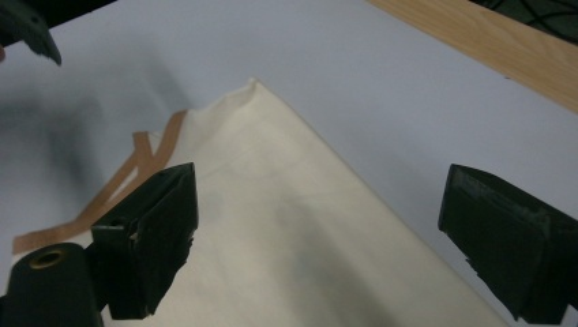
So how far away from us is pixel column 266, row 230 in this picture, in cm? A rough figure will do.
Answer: I'd say 18 cm.
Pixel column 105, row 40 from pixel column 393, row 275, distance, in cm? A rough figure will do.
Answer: My estimate is 38 cm.
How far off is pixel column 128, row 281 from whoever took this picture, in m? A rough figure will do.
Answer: Pixel column 128, row 281 sits about 0.06 m away.
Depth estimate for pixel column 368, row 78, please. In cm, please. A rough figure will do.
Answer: 24 cm or so.
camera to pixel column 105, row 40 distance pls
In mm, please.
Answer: 335 mm or so.
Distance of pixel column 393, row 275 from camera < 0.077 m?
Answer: no
